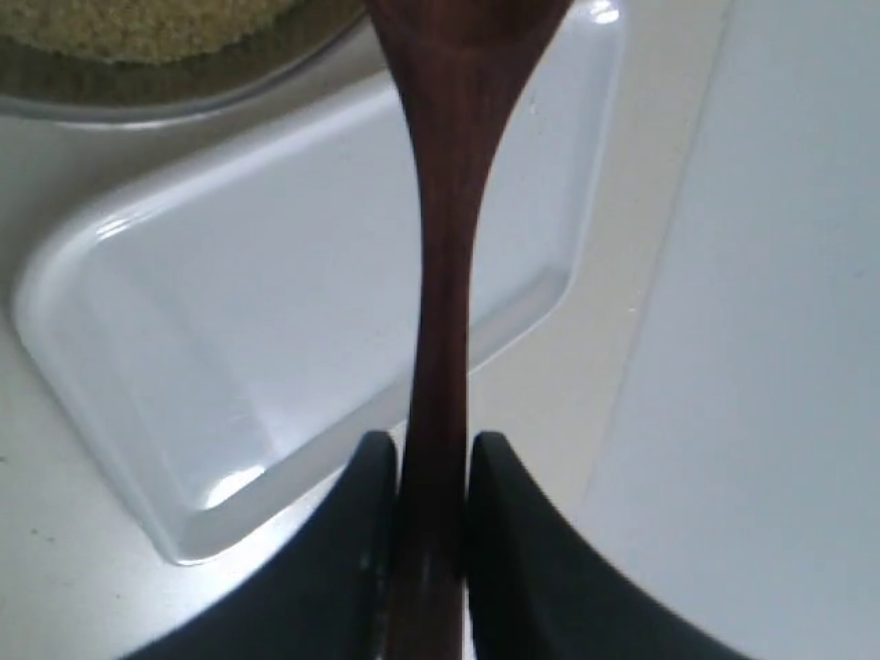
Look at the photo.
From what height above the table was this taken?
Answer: about 17.5 cm
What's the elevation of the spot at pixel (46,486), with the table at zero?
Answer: about 0.0 cm
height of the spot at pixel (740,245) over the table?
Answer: about 5.7 cm
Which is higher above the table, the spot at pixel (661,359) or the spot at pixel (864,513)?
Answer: the spot at pixel (864,513)
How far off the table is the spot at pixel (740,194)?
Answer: about 4.4 cm
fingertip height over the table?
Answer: about 12.9 cm
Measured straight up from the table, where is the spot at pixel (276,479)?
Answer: about 0.0 cm
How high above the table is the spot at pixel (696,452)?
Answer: about 8.8 cm
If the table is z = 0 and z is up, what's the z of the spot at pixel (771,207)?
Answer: about 6.6 cm
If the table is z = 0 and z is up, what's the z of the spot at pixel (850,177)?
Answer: about 9.8 cm
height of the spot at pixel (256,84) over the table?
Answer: about 6.4 cm
